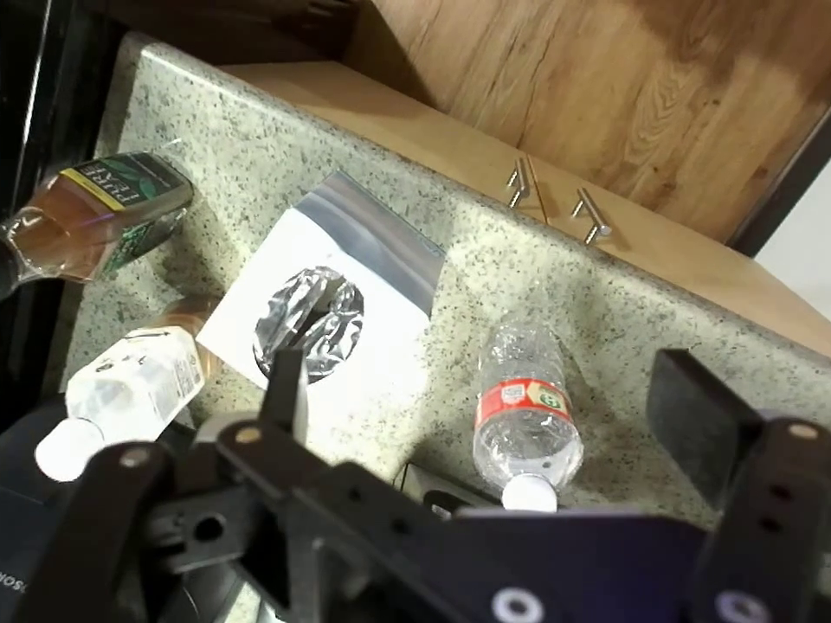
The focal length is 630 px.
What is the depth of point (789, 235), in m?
1.208
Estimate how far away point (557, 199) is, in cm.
87.5
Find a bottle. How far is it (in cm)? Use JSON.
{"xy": [105, 213], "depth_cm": 42.4}
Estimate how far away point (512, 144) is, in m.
1.301
